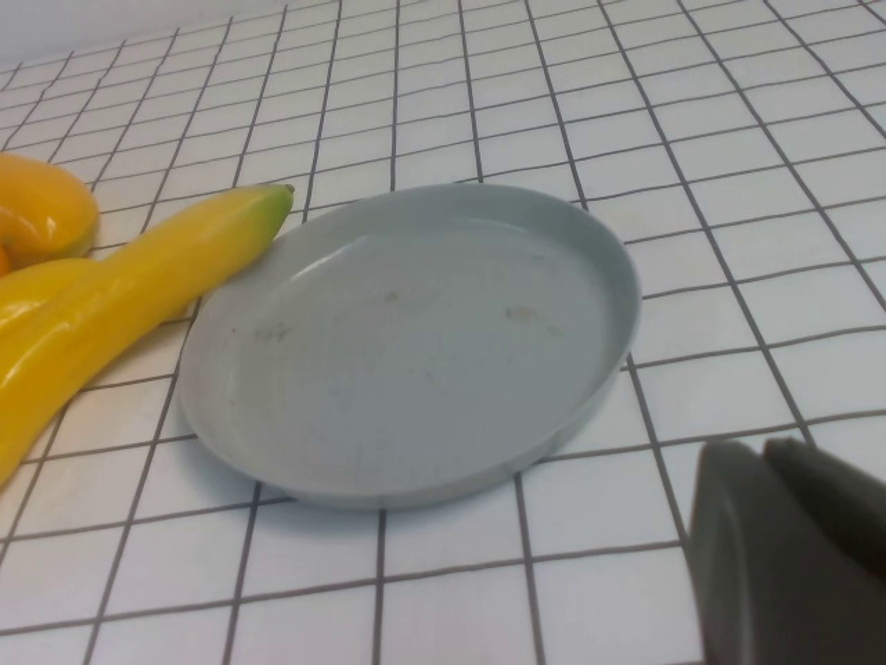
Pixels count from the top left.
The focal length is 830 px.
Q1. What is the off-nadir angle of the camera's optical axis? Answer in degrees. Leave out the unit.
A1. 50

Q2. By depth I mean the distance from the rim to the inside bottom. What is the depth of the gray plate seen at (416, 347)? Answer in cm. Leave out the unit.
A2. 1.4

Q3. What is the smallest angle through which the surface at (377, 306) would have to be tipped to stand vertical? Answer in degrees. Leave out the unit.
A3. 90

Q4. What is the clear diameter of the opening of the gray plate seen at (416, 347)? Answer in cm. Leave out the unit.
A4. 17.6

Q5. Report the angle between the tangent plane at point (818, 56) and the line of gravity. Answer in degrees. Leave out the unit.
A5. 90

